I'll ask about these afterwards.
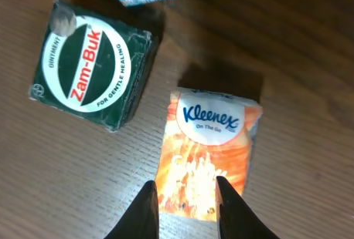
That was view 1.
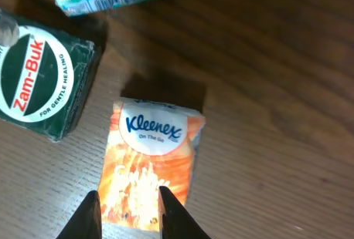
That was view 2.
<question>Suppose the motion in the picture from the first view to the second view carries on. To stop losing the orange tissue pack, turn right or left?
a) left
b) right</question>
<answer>a</answer>
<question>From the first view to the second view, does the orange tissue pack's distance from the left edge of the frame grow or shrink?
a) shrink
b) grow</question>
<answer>a</answer>
